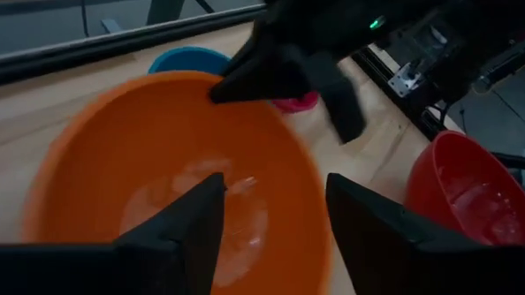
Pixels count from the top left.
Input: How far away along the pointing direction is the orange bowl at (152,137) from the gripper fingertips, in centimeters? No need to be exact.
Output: Approx. 12 cm.
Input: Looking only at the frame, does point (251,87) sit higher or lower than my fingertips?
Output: Higher.
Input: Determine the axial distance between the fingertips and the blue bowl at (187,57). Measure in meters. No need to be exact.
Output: Approx. 0.29 m.
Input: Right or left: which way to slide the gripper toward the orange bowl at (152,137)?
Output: Left.
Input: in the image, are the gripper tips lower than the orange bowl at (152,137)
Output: Yes.
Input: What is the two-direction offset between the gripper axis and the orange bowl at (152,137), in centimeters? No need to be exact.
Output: Left by 9 cm, down by 2 cm.
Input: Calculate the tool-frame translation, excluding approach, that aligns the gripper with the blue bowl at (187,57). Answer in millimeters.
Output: Left by 100 mm, up by 27 mm.
